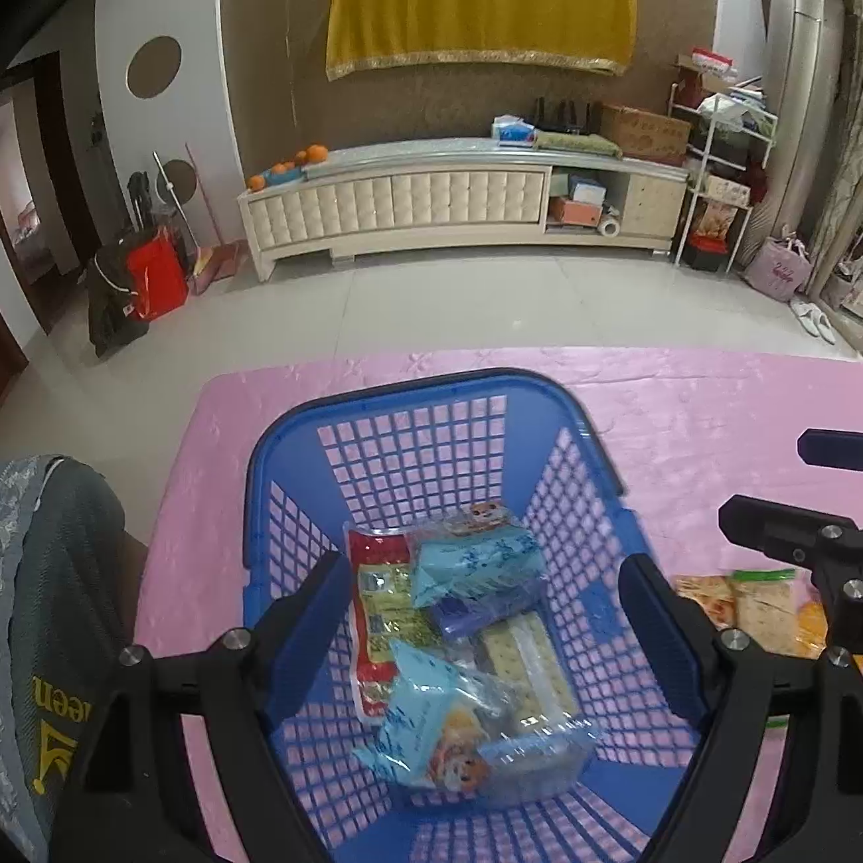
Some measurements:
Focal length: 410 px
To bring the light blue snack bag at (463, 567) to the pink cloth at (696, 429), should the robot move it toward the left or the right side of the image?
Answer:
right
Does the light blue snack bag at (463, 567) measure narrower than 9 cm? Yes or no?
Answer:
Yes.
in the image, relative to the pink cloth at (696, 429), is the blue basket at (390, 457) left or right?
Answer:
left
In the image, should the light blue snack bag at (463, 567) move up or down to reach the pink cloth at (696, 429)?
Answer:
up
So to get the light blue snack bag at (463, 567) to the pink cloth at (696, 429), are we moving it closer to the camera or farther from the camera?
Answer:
farther
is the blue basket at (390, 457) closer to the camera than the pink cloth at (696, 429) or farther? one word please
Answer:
closer
